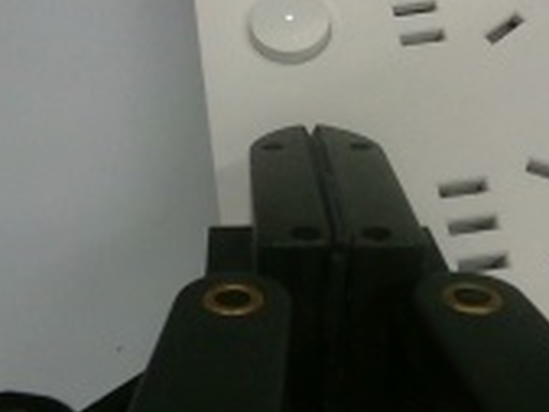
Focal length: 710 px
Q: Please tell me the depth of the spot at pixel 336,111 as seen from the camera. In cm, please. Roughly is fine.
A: 12 cm
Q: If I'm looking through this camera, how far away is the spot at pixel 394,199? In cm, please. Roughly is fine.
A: 9 cm
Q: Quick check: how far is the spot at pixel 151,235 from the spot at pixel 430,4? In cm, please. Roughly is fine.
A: 7 cm
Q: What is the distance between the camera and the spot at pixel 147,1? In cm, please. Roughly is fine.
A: 17 cm
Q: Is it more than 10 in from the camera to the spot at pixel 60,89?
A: No
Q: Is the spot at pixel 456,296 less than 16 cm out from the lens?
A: Yes
